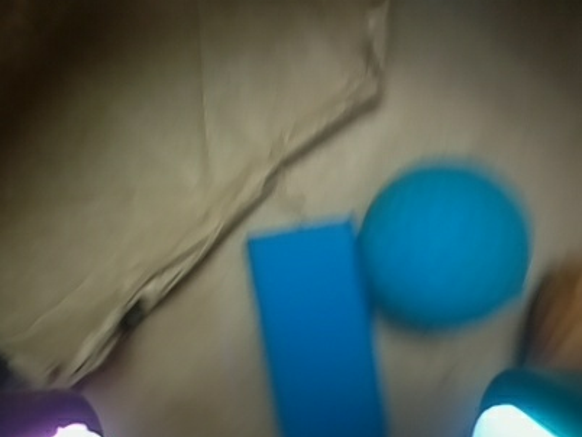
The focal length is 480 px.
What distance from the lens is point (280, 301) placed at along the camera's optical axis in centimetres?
12.3

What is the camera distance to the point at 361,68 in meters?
0.14

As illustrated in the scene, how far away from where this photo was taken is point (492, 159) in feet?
0.45

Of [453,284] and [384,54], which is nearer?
[453,284]

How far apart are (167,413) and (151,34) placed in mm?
115

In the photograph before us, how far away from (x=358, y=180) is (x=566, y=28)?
68mm

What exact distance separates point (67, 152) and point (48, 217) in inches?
0.82

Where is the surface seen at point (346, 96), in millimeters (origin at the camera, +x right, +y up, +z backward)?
(16, 34, -136)

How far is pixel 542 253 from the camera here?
13.3cm

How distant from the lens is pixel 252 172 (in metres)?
0.14

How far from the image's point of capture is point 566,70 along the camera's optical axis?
0.13 meters

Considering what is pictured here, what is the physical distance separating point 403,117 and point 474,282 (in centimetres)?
5.4

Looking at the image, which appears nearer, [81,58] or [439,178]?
[439,178]

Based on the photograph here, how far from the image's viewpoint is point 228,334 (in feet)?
0.45

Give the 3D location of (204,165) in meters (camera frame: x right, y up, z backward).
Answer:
(-0.025, 0.015, -0.140)

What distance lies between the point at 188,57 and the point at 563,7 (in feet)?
0.34

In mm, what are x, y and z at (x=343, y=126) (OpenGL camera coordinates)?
(15, 26, -139)

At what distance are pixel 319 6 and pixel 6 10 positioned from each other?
0.10 meters

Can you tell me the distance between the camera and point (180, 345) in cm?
13.8

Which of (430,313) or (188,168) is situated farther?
(188,168)

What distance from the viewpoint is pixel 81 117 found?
145 mm
